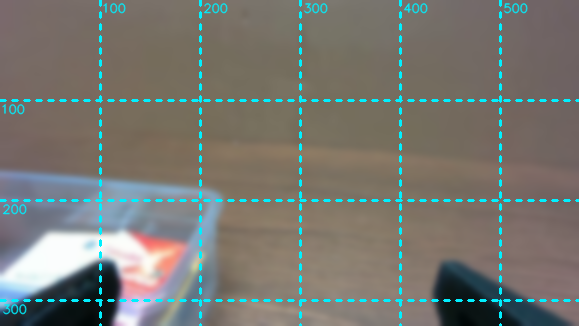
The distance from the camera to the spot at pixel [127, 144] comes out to 25 inches.
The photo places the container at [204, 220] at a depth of 10 inches.
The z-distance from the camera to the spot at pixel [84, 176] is 21 inches.
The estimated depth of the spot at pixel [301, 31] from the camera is 22 inches.
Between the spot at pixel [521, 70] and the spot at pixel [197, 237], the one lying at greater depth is the spot at pixel [521, 70].
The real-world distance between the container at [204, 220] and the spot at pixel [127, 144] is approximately 19 inches.
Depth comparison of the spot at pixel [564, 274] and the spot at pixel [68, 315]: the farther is the spot at pixel [564, 274].
